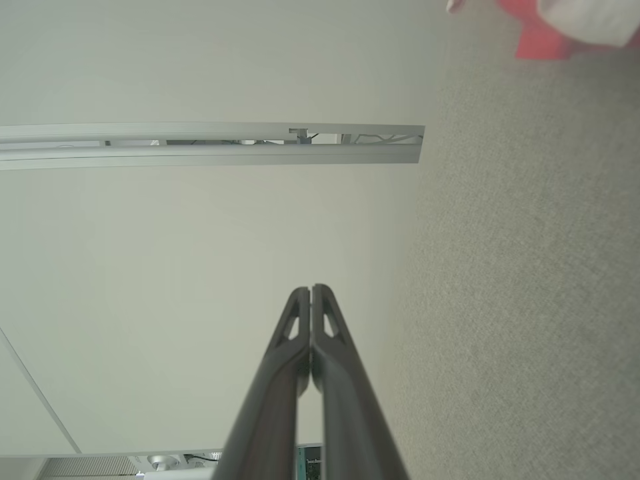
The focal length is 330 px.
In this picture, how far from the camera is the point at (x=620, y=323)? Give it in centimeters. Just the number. 13.0
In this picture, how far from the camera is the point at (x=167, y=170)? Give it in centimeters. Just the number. 66.1
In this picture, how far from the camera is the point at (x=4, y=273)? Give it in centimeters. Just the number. 75.3
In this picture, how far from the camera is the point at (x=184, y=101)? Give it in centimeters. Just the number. 60.3
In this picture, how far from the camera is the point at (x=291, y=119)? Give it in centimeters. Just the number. 62.9
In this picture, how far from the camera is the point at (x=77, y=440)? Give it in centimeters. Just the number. 106.9
